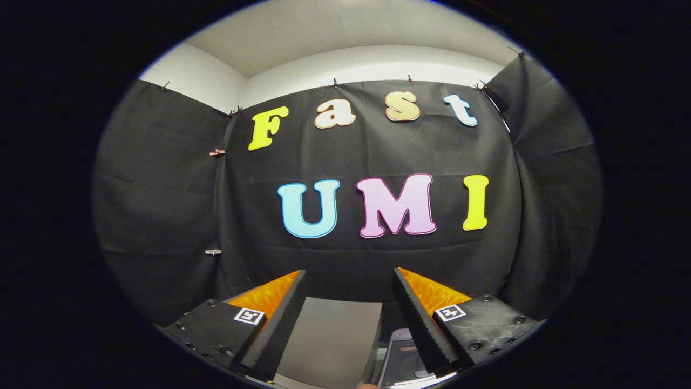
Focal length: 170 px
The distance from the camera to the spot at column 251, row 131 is 101 centimetres.
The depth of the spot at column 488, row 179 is 71 centimetres.
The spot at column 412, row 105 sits 83 centimetres from the camera.
